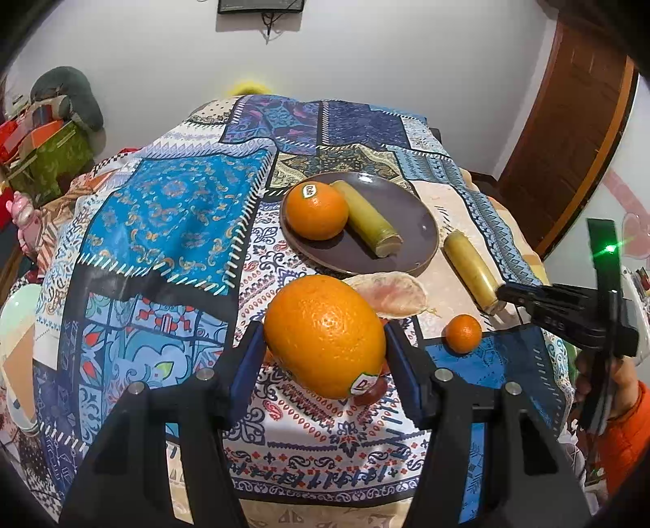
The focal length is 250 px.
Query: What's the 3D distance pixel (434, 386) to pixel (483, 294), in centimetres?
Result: 22.3 centimetres.
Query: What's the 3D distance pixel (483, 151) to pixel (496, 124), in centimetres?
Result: 27.6 centimetres.
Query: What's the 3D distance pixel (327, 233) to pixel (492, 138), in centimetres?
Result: 213.7 centimetres.
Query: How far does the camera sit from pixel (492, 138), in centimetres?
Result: 154.6 centimetres.
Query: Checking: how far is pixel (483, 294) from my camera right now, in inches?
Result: 9.5 inches.
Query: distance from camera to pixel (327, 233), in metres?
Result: 0.251 metres.
